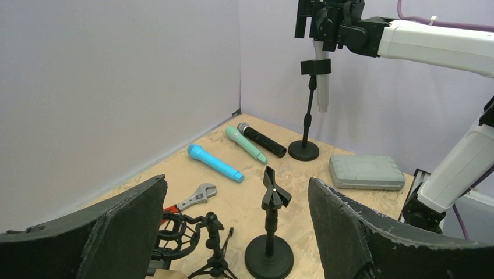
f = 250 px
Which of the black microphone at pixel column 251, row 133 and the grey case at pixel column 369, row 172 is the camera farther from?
That's the black microphone.
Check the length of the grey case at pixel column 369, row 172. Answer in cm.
around 20.4 cm
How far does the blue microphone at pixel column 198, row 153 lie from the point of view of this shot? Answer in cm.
83.1 cm, roughly.
